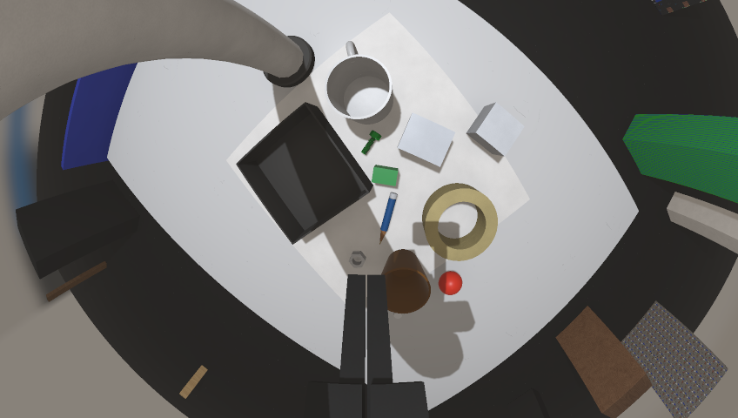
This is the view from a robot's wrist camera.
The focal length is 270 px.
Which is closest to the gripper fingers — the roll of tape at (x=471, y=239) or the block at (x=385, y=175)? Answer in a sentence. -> The block, it's closer.
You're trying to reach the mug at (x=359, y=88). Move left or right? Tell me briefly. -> Left.
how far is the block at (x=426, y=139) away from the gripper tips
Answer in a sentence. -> I estimate 25.7 cm.
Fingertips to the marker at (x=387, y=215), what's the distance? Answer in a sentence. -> That's about 28.7 cm.
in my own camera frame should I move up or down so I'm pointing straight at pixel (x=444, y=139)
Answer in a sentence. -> It's up.
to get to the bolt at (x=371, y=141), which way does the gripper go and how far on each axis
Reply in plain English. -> 0.6 cm right, 0.9 cm up and 29.6 cm forward in the hand's frame.
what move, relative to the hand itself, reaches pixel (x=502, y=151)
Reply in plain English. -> 19.3 cm right, 1.8 cm up and 23.0 cm forward to reach pixel (x=502, y=151).
